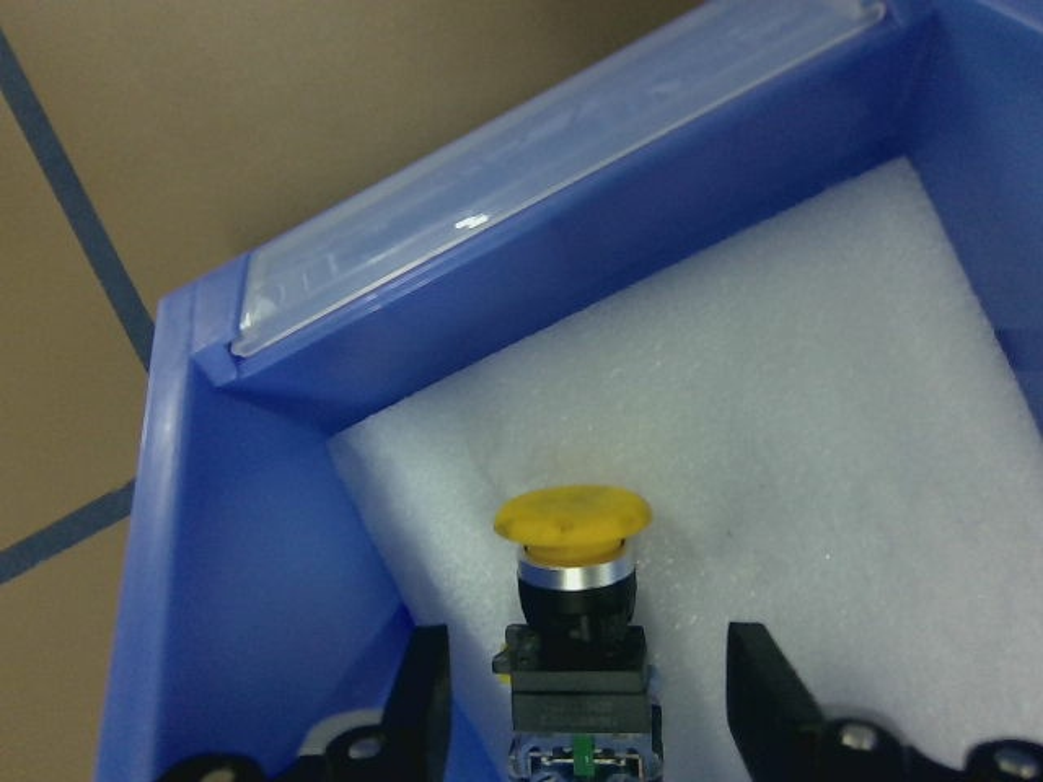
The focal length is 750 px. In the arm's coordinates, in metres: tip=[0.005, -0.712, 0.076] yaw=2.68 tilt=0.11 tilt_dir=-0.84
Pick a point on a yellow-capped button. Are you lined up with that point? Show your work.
Yellow-capped button: at (571, 556)
Spot straight below the gripper: (586, 627)
Error right in the picture ≈ -0.004 m
Error up in the picture ≈ 0.016 m
Picture right, in the arm's axes = (cos(yaw), sin(yaw)) = (cos(2.68), sin(2.68)) = (-0.895, 0.445)
Picture up, in the arm's axes = (-sin(yaw), cos(yaw)) = (-0.445, -0.895)
Move = error right · picture right + error up · picture up = -0.004 · (-0.895, 0.445) + 0.016 · (-0.445, -0.895) = (-0.004, -0.016) m
Goal = tip + move = (0.005, -0.712) + (-0.004, -0.016) = (0.001, -0.728) m
Distance to move = √((-0.004)² + (-0.016)²) = 0.016 m
Lined up (within 0.02 m)? 0.016 < 0.02, so yes
